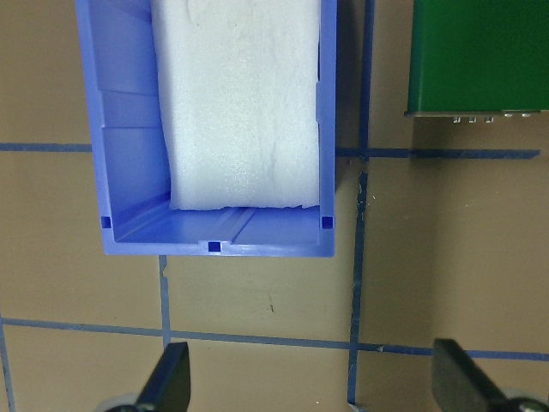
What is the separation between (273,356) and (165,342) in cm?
14.1

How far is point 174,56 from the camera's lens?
0.411 meters

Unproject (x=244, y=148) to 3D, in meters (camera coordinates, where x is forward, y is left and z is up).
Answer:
(0.422, 0.035, 0.063)

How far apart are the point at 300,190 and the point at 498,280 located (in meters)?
0.251

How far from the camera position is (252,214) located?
1.374ft

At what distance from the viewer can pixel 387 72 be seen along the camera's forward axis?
0.421 meters

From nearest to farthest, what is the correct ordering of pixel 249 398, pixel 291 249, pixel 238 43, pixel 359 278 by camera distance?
pixel 291 249 → pixel 238 43 → pixel 359 278 → pixel 249 398

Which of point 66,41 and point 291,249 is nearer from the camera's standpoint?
point 291,249

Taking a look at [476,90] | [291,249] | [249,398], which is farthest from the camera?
[249,398]

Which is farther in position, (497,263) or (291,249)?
(497,263)

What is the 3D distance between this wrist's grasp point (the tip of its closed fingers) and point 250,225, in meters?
0.232

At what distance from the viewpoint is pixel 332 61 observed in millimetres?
294

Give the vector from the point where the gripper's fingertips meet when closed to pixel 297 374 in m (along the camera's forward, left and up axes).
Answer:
(0.346, -0.014, -0.155)

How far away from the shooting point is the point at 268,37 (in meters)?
0.398

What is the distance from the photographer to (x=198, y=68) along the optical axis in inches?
16.19

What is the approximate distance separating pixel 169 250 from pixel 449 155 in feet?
1.010

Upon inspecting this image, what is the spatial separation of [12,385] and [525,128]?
0.735 meters

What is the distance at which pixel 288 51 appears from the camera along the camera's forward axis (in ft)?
1.307

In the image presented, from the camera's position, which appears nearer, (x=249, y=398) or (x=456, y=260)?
(x=456, y=260)

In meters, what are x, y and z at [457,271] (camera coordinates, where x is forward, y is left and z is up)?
(0.456, -0.207, -0.073)

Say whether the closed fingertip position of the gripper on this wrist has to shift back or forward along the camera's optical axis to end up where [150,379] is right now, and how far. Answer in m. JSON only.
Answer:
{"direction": "back", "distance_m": 0.041}

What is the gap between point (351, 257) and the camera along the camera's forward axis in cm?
46.7

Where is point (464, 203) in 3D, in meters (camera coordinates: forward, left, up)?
(0.440, -0.208, 0.004)

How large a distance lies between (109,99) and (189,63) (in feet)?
0.353

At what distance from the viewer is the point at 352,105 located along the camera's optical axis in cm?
43.1

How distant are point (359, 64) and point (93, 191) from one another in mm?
345

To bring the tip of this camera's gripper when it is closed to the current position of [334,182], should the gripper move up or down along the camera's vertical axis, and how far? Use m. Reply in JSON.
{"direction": "up", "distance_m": 0.077}
